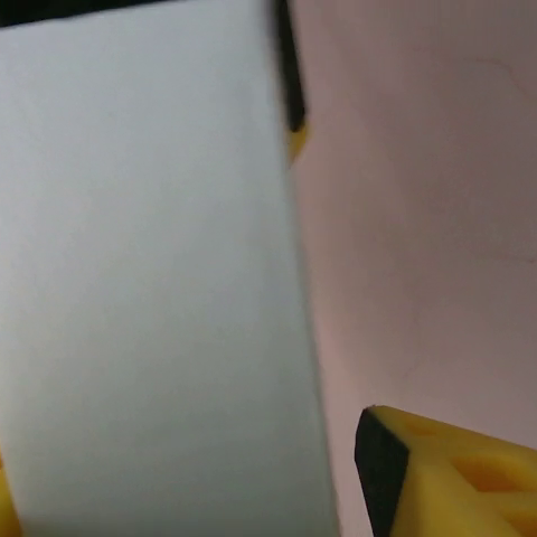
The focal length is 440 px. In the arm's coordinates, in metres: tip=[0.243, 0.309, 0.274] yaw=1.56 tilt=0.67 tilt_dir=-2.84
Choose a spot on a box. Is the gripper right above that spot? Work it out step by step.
Box: at (135, 291)
Where the gripper would land: (228, 425)
Gap right in the image ≈ 0.000 m
Gap up in the image ≈ 0.023 m
Image right, in the arm's axes = (cos(yaw), sin(yaw)) = (cos(1.56), sin(1.56)) = (0.011, 1.000)
Image up, in the arm's axes = (-sin(yaw), cos(yaw)) = (-1.000, 0.011)
Move = gap right · image right + gap up · image up = 0.000 · (0.011, 1.000) + 0.023 · (-1.000, 0.011) = (-0.023, 0.000) m
New position = tip + move = (0.243, 0.309) + (-0.023, 0.000) = (0.220, 0.309) m
Length of the move = √((-0.023)² + 0.000²) = 0.023 m
Lined up (within 0.02 m)? 0.023 ≥ 0.02, so no
